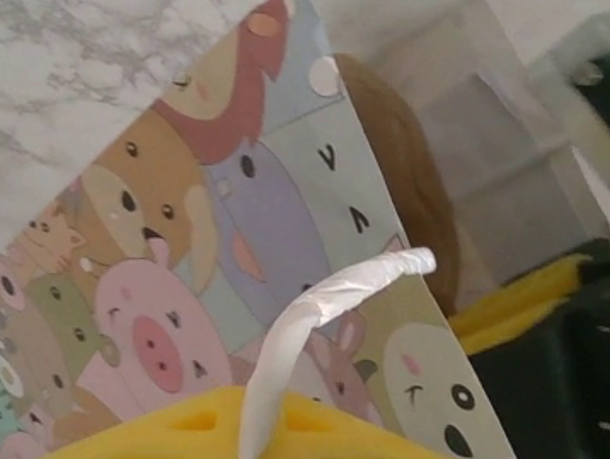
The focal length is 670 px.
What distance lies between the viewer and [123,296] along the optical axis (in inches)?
7.97

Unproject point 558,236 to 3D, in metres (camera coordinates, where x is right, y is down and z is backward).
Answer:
(0.089, 0.002, -0.246)

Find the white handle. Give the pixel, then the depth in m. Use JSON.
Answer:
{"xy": [299, 330], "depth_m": 0.081}

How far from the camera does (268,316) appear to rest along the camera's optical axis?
0.167 m

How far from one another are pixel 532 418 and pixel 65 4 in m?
0.422

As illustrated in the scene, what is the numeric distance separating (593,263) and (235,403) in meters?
0.151

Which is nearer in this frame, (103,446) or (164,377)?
(103,446)

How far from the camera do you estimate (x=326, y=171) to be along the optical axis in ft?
0.469

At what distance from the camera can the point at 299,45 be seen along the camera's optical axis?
139mm

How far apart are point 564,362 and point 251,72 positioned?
0.099 m

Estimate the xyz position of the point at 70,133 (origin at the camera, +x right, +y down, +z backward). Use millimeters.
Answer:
(-152, -62, -420)

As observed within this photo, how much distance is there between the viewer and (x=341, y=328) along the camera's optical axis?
0.158 metres

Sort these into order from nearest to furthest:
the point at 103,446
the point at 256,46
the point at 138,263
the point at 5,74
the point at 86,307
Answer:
the point at 103,446 < the point at 256,46 < the point at 138,263 < the point at 86,307 < the point at 5,74

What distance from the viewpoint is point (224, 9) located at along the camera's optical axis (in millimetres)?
602

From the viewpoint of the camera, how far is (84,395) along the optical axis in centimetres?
23.3

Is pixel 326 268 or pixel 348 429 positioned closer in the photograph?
pixel 348 429

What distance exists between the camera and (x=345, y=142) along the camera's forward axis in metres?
0.138

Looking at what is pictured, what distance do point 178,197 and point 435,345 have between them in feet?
0.249
